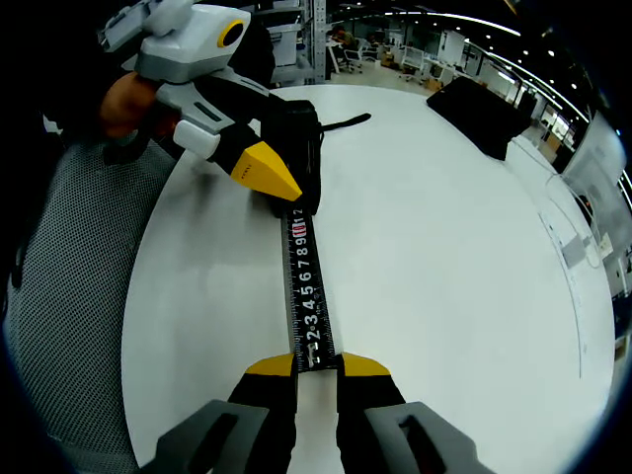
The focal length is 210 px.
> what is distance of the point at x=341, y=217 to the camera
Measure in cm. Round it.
18
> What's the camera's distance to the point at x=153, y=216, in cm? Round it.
19
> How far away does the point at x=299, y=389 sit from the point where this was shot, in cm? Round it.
11
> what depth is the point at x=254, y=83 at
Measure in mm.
158
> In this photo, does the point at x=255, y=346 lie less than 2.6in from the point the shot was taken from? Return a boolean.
false
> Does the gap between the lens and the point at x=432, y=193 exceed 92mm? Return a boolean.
true
